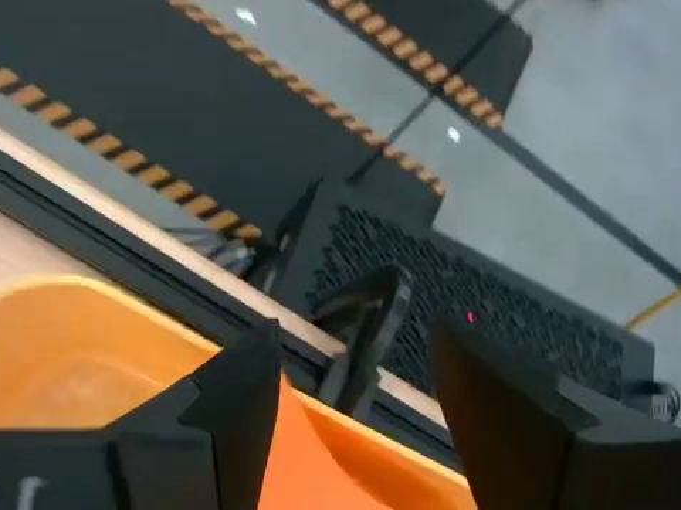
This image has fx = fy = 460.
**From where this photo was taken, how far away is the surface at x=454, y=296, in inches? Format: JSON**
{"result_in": 23.7}

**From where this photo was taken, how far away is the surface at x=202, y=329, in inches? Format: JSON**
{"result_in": 7.8}

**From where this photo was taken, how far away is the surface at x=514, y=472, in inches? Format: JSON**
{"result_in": 2.8}

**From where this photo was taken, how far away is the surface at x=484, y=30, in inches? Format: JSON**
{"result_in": 63.3}

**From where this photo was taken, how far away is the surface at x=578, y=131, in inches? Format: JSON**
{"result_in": 67.1}

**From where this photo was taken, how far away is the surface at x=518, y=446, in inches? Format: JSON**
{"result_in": 2.8}

